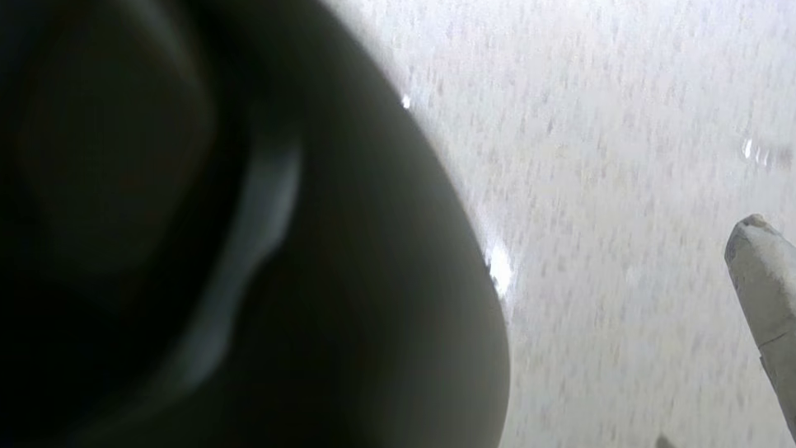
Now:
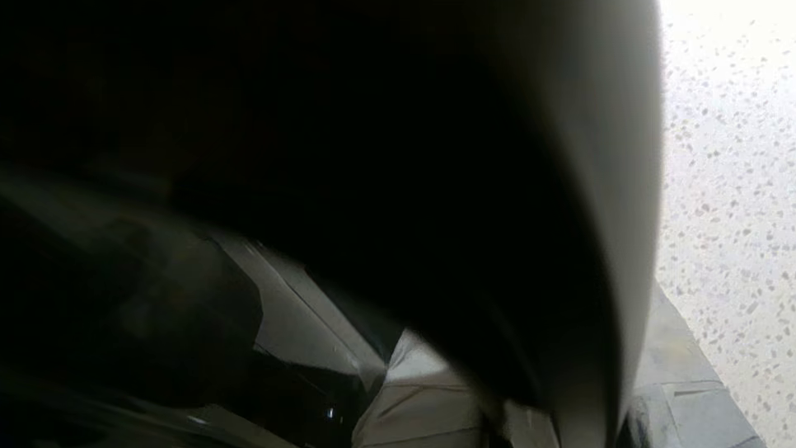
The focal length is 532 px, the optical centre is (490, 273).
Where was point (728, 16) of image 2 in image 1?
out of view
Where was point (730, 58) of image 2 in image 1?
out of view
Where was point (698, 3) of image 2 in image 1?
out of view
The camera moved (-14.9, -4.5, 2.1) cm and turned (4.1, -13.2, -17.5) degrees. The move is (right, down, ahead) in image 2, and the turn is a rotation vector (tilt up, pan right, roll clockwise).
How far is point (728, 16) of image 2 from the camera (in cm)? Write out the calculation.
Match in image 1: out of view, so can't triangulate
Depth by eye ≈ 31.0 cm
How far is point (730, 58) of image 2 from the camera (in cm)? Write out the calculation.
Match in image 1: out of view, so can't triangulate
Depth by eye ≈ 29.8 cm
